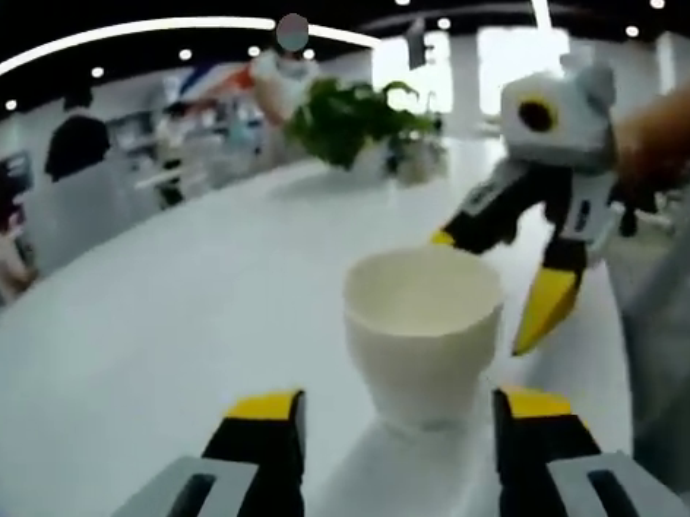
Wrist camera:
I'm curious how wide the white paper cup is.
0.065 m
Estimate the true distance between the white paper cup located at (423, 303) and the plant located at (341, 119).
0.643 m
